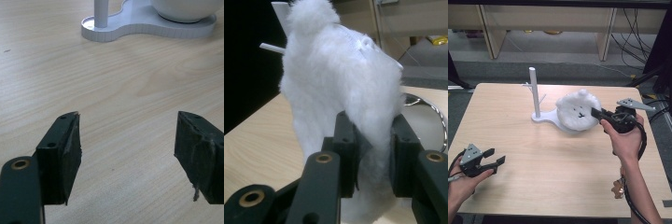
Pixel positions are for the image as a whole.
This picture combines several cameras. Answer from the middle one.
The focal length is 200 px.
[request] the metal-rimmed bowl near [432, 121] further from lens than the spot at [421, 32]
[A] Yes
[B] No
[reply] B
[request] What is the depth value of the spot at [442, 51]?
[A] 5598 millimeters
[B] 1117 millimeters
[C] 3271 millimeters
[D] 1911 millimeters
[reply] D
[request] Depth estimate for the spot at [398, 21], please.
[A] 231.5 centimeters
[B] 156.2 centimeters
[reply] B
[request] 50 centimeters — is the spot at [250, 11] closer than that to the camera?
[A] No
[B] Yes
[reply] A
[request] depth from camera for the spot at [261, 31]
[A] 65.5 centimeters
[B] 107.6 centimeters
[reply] B
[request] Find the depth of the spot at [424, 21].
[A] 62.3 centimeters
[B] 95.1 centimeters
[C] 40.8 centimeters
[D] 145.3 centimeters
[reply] D
